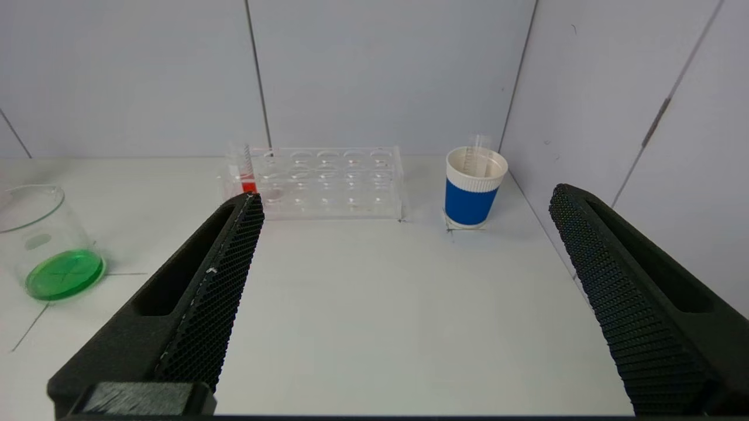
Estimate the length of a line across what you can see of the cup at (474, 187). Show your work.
Real span ≈ 6.3 cm
Edge pixels: (446, 186), (497, 188)
Span in pixels = sqrt((497 - 446)^2 + (188 - 186)^2) = 51 px
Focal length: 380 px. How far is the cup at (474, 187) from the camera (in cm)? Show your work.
Depth = focal length * real span / span in pixels = 380 * 6.3 / 51 = 46.9 cm
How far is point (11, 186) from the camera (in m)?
0.558
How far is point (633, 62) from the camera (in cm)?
35.3
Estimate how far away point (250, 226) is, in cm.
11.4
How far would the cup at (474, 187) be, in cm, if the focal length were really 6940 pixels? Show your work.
Depth = focal length * real span / span in pixels = 6940 * 6.3 / 51 = 857.3 cm
